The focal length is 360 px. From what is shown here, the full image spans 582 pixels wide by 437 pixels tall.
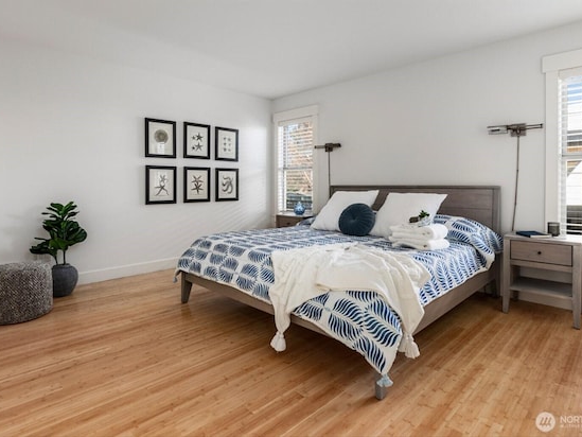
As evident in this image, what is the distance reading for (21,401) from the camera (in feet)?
6.06

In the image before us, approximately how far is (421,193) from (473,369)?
2030 mm

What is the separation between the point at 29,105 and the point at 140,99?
1161 millimetres

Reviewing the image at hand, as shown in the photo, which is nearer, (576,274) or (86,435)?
(86,435)

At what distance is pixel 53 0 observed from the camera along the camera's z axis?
2.80 metres

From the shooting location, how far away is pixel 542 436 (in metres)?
1.57

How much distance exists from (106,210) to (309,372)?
129 inches

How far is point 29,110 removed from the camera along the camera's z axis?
3664 millimetres

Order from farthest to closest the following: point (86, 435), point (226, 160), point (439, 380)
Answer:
point (226, 160), point (439, 380), point (86, 435)

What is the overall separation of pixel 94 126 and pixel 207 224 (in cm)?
187

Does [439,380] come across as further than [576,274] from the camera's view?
No

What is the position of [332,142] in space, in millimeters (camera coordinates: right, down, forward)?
(575, -1055, 5022)

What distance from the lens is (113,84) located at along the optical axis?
4214mm

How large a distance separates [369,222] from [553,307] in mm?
1814

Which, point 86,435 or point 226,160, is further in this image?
point 226,160

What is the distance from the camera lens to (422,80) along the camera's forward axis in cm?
409

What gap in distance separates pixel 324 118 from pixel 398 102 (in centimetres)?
113

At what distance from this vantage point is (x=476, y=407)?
1782 millimetres

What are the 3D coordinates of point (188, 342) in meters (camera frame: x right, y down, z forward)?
(-0.73, 0.88, 2.57)

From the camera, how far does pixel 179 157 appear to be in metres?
4.81

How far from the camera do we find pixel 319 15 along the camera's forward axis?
119 inches

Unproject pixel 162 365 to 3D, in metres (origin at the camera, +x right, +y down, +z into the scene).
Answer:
(-0.79, 0.91, 2.23)

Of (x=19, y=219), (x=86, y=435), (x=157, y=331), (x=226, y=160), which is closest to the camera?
(x=86, y=435)
